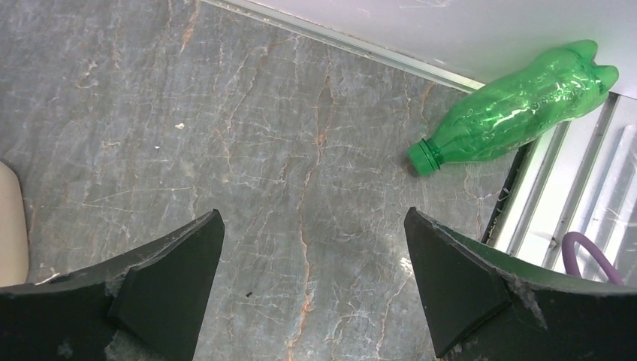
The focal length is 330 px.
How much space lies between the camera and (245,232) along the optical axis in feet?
1.05

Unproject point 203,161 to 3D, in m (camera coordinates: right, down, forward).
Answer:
(-0.121, -0.022, 0.344)

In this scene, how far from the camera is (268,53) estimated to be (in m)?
0.36

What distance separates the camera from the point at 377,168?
1.035 ft

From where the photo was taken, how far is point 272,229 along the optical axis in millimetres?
318

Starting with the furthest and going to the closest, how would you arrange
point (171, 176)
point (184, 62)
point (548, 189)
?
1. point (184, 62)
2. point (171, 176)
3. point (548, 189)

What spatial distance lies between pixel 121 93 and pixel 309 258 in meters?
0.29

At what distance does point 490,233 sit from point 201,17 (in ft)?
1.28

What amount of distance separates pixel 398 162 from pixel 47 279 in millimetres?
385

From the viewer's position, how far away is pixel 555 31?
0.27m

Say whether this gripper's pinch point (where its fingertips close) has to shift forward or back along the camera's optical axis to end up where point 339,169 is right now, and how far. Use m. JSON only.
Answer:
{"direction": "forward", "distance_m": 0.171}

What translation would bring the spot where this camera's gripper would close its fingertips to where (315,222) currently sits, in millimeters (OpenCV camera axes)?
(1, 22, 164)

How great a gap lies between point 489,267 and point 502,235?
240 millimetres

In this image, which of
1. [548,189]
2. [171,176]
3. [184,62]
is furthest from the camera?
[184,62]

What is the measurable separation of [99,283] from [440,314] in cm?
10.0

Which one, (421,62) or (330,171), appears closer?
(330,171)

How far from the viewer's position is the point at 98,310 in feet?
0.21

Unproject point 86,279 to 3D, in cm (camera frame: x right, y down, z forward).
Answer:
(-5.2, 2.2, 7.3)

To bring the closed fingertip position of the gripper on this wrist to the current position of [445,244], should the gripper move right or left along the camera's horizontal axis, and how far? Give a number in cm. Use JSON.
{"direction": "right", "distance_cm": 4.3}

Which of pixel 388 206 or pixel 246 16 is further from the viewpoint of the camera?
pixel 246 16

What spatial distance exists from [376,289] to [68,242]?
327 mm

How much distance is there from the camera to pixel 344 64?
0.34 m

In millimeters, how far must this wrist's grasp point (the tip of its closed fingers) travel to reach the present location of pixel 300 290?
175

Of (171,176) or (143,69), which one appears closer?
(171,176)

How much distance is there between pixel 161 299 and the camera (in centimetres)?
9.0

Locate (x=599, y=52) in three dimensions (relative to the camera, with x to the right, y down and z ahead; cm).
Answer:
(23.2, -10.6, 26.5)

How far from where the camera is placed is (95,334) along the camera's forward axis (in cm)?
6.4
